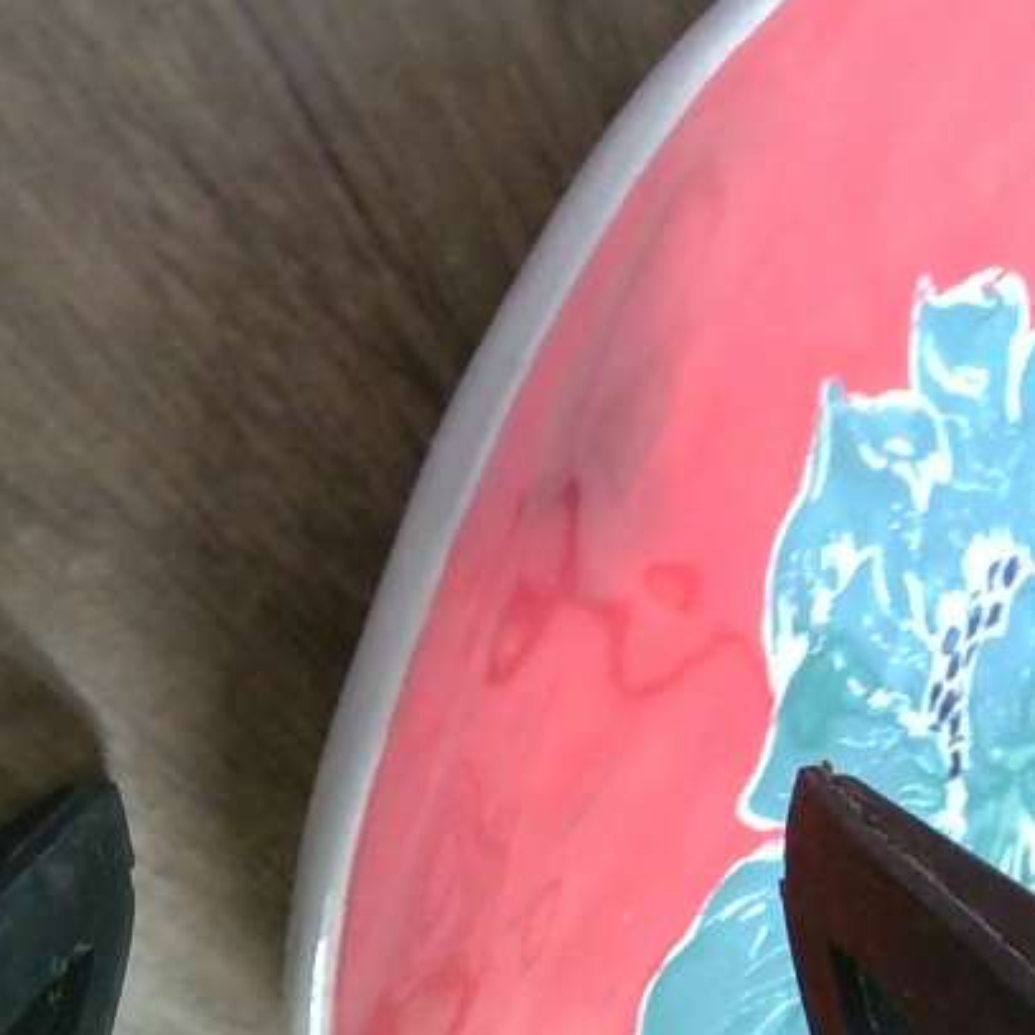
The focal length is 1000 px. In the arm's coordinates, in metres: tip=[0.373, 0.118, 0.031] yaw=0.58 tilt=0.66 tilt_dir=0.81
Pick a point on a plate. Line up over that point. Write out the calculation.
Plate: pixel (827, 461)
Where the gripper would land: (410, 801)
Error right in the picture ≈ 0.076 m
Error up in the picture ≈ 0.021 m
Picture right, in the arm's axes = (cos(yaw), sin(yaw)) = (cos(0.58), sin(0.58)) = (0.836, 0.548)
Picture up, in the arm's axes = (-sin(yaw), cos(yaw)) = (-0.548, 0.836)
Move = error right × picture right + error up × picture up = 0.076 × (0.836, 0.548) + 0.021 × (-0.548, 0.836) = (0.052, 0.059) m
Target = tip + move = (0.373, 0.118) + (0.052, 0.059) = (0.425, 0.177) m
Length of the move = √(0.052² + 0.059²) = 0.079 m
Lined up before the move (within 0.02 m)? 0.079 ≥ 0.02, so no
